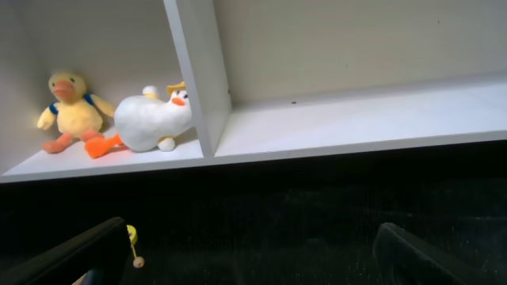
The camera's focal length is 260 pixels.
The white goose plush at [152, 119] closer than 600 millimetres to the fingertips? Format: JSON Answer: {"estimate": true}
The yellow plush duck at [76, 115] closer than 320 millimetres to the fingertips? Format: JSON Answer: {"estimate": false}
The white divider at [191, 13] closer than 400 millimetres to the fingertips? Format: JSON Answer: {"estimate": true}
